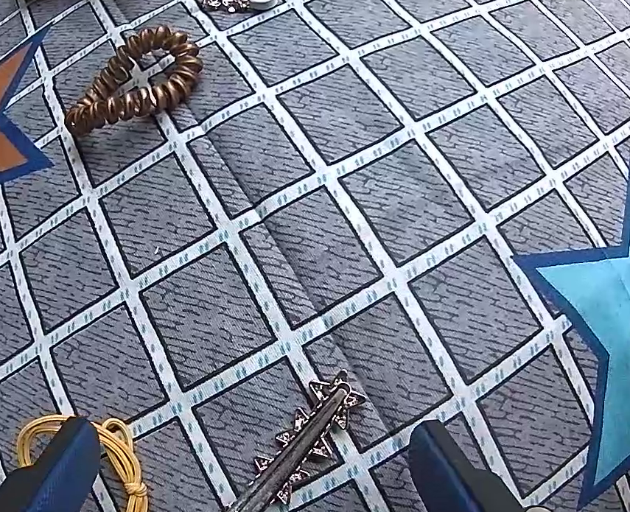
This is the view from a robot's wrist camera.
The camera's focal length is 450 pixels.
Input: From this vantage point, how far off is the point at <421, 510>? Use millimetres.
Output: 121 millimetres.
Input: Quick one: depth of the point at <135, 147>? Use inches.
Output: 6.5 inches.
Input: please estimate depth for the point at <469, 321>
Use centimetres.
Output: 14.1 centimetres.
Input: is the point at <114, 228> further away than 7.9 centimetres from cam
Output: Yes.
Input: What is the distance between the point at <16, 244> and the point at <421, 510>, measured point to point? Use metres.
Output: 0.178 metres.
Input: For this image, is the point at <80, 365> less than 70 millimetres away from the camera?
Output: No.
